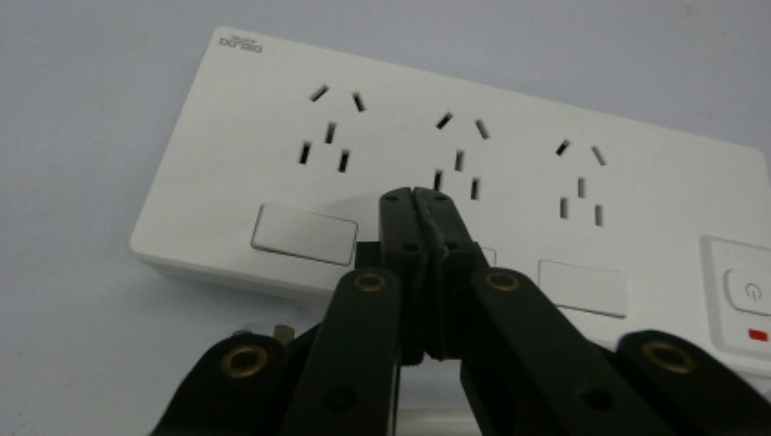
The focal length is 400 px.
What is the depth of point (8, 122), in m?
0.14
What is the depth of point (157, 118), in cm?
15.2
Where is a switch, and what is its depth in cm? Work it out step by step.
Location: (300, 233)
Edge pixels: (300, 256), (309, 214)
Size in the image = sqrt((309 - 300)^2 + (256 - 214)^2) = 43 px
Real size: about 1.3 cm
Depth = focal length * real size / size in the image = 400 * 1.3 / 43 = 12.1 cm
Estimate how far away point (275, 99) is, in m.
0.13
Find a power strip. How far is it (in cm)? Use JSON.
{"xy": [613, 204], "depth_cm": 13.6}
